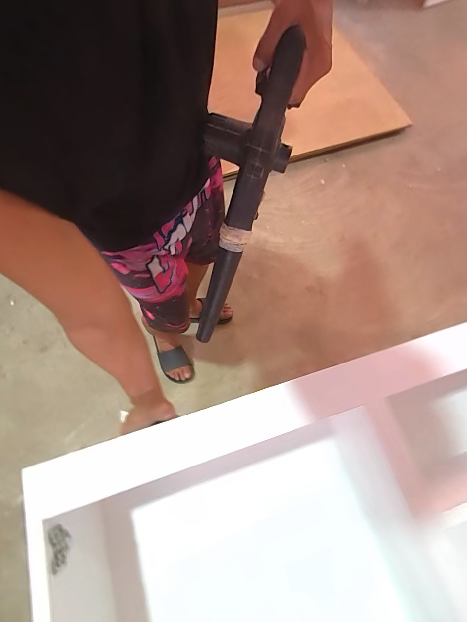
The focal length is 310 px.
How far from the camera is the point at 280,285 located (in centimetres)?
136.6

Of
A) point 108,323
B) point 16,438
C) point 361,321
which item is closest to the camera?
point 108,323

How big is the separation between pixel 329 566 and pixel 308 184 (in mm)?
1524

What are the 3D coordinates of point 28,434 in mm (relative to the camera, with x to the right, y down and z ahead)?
(-729, 440, 1089)

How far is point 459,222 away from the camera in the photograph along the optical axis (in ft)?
5.118

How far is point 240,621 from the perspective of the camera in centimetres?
58.6

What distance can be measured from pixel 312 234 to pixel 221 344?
0.710 metres

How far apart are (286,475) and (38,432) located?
2.970ft

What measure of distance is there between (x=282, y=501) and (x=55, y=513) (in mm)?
473

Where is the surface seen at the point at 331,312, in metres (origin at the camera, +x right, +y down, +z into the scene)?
(0.432, 0.005, 1.352)

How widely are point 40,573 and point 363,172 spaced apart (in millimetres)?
1832

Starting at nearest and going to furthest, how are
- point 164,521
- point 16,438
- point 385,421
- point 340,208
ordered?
point 385,421 → point 164,521 → point 16,438 → point 340,208

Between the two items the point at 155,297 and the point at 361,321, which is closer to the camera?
the point at 155,297

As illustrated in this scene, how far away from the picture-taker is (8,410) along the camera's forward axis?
1.118 meters

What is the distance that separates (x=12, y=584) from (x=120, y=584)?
70.1 centimetres

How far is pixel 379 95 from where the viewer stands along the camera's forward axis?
5.534 feet

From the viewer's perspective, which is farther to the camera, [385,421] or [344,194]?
[344,194]

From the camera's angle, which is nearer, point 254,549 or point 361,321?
point 254,549

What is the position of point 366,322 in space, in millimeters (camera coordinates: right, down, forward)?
(582, 51, 1343)

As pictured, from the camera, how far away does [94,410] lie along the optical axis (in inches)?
44.90

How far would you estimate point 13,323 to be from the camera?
1.241 m

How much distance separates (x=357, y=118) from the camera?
166.0cm

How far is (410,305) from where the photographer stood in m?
1.363
